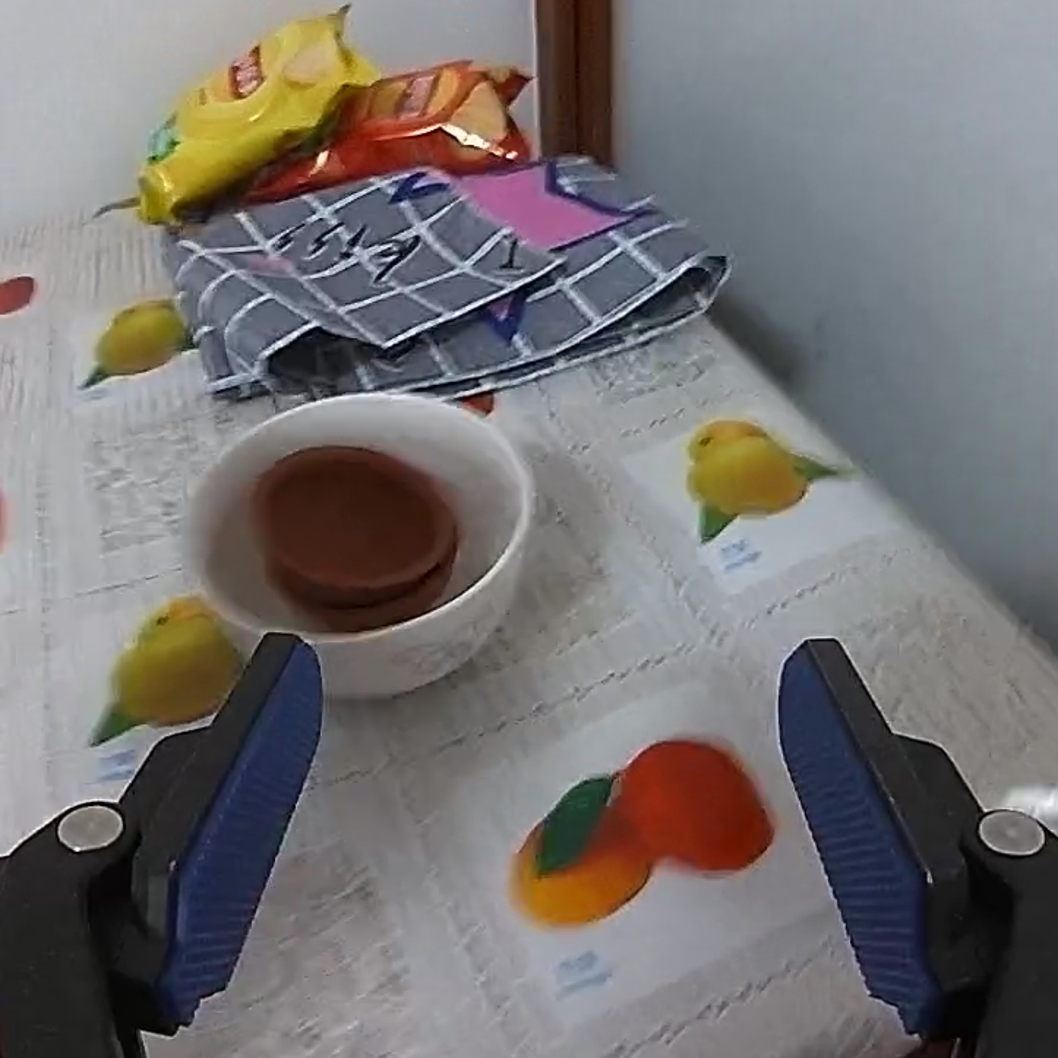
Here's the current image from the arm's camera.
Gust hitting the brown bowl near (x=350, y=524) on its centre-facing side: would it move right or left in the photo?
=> left
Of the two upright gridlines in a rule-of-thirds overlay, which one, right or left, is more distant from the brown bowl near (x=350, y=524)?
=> right
